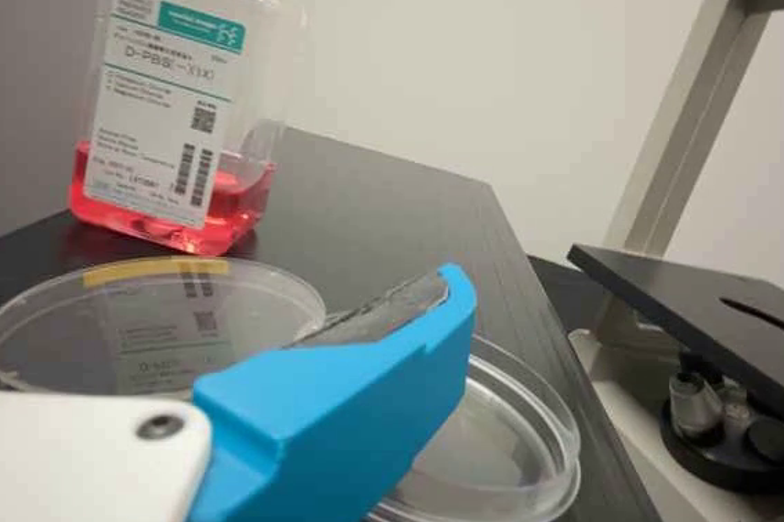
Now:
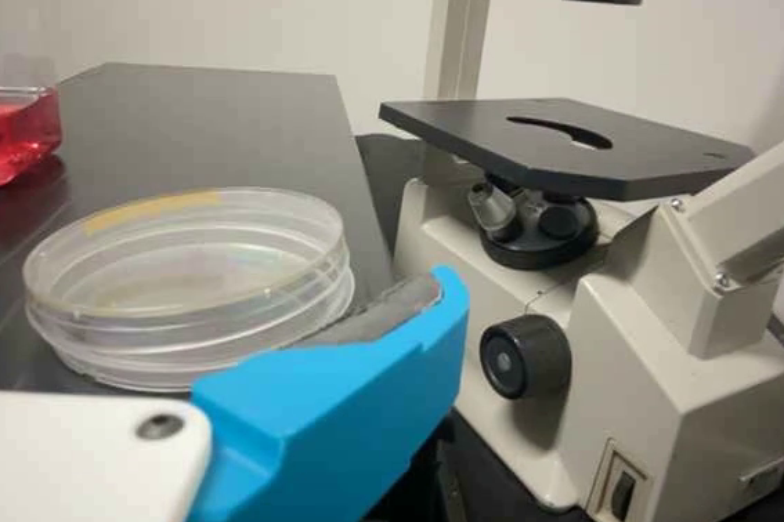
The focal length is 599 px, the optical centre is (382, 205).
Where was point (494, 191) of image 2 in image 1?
[704, 386]
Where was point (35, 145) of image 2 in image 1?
[245, 218]
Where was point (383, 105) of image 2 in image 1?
[575, 247]
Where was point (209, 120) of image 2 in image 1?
[387, 213]
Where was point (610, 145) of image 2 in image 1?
out of view
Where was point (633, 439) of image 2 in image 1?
out of view
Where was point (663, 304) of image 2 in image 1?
out of view
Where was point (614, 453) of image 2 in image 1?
out of view
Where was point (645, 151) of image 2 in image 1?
out of view
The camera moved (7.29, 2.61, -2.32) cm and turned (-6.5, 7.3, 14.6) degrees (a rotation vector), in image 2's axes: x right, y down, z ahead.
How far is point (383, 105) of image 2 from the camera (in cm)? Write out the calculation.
Match in image 1: (575, 247)
Lens distortion: small
With the camera's turn undone = (575, 247) rotated by (6.5, -7.3, -14.6) degrees = (490, 140)
Parallax in x = 490 - 383 = 107 px
Pixels from centre = 490 - 382 = 108 px
Depth = (focal length * move right - pixels from centre * move ahead) / parallax = (599 * 7.29 - 108 * (-2.32)) / 107 = (4366.71 - (-250.56)) / 107 = 4617.27 / 107 = 43.2 cm
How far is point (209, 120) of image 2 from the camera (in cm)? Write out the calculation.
Match in image 1: (387, 213)
Lens distortion: small
With the camera's turn undone = (387, 213) rotated by (6.5, -7.3, -14.6) degrees = (304, 154)
Parallax in x = 304 - 209 = 95 px
Pixels from centre = 304 - 382 = -78 px
Depth = (focal length * move right - pixels from centre * move ahead) / parallax = (599 * 7.29 - (-78) * (-2.32)) / 95 = (4366.71 - 180.96) / 95 = 4185.75 / 95 = 44.1 cm
